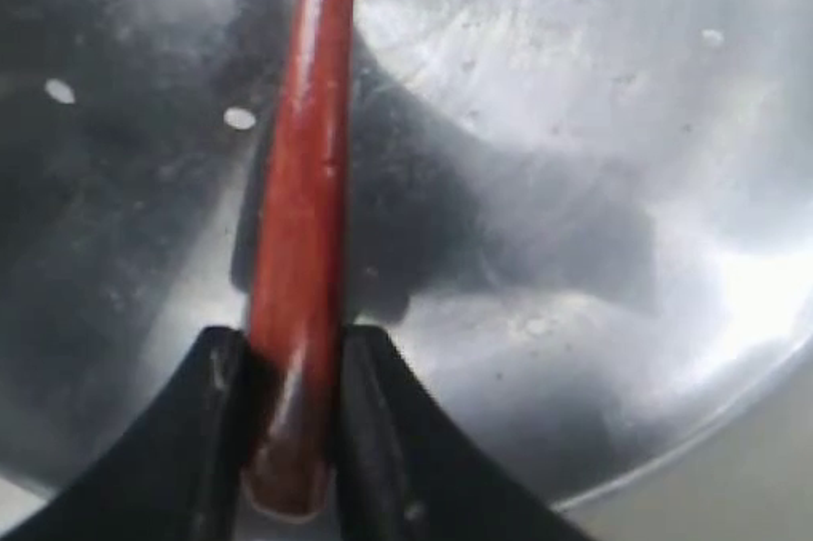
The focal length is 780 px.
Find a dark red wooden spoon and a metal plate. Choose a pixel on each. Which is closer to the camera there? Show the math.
Dark red wooden spoon: pixel (299, 262), depth ≈ 10.6 cm
Metal plate: pixel (37, 7), depth ≈ 12.9 cm
Comparison: 10.6 < 12.9
Answer: dark red wooden spoon
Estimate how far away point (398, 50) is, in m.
0.132
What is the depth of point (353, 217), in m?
0.139
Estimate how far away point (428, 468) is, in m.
0.079
